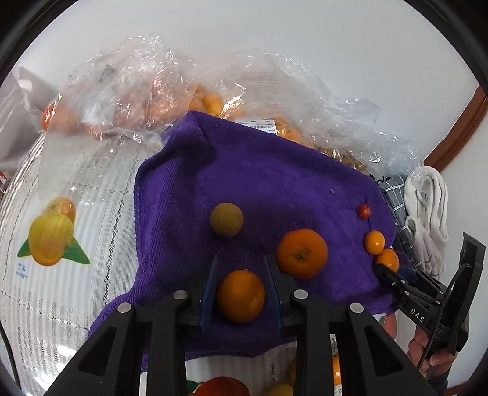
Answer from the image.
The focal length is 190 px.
Question: Does the tiny red fruit located at [363, 210] fail to be farther from the camera than the small yellow-green fruit located at [226, 217]?
Answer: no

Question: Suppose the tiny red fruit located at [363, 210] were placed in the smooth orange fruit located at [241, 292]'s spot. Would it appear smaller in the camera image than it does now?
Answer: no

Question: Would light from a torch held at the smooth orange fruit located at [241, 292] have to travel right or left across the picture to reach the tiny red fruit located at [363, 210]?
Answer: right

Question: Sweeping the tiny red fruit located at [363, 210] closer to the small yellow-green fruit located at [226, 217]: fingers go on which side of the tiny red fruit located at [363, 210], left or right, in the camera view?
Answer: right

